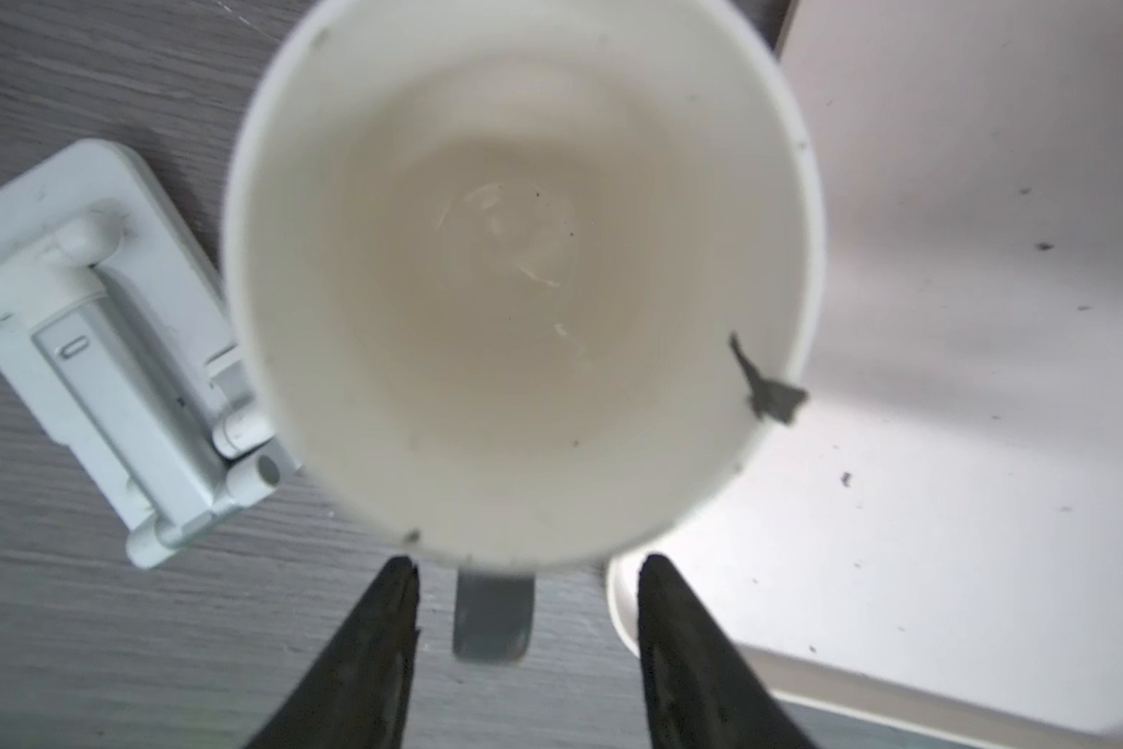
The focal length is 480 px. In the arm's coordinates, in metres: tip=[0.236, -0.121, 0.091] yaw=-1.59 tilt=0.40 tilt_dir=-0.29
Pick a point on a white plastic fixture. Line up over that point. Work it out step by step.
White plastic fixture: at (99, 345)
Going straight down, the gripper lands at: (494, 443)
Error right in the image ≈ -0.111 m
Error up in the image ≈ 0.038 m
Image right, in the arm's axes = (cos(yaw), sin(yaw)) = (cos(-1.59), sin(-1.59)) = (-0.019, -1.000)
Image up, in the arm's axes = (-sin(yaw), cos(yaw)) = (1.000, -0.019)
Move = error right · image right + error up · image up = -0.111 · (-0.019, -1.000) + 0.038 · (1.000, -0.019) = (0.040, 0.110) m
Goal = tip + move = (0.236, -0.121) + (0.040, 0.110) = (0.276, -0.011) m
Distance to move = √(0.040² + 0.110²) = 0.117 m
Lined up to begin with (within 0.02 m)? 0.117 ≥ 0.02, so no
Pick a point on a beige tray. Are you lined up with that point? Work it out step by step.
Beige tray: at (976, 271)
Going straight down, the gripper lands at: (494, 443)
Error right in the image ≈ 0.178 m
Error up in the image ≈ 0.055 m
Image right, in the arm's axes = (cos(yaw), sin(yaw)) = (cos(-1.59), sin(-1.59)) = (-0.019, -1.000)
Image up, in the arm's axes = (-sin(yaw), cos(yaw)) = (1.000, -0.019)
Move = error right · image right + error up · image up = 0.178 · (-0.019, -1.000) + 0.055 · (1.000, -0.019) = (0.052, -0.179) m
Goal = tip + move = (0.236, -0.121) + (0.052, -0.179) = (0.288, -0.300) m
Distance to move = √(0.052² + (-0.179)²) = 0.186 m
Lined up (within 0.02 m)? 0.186 ≥ 0.02, so no
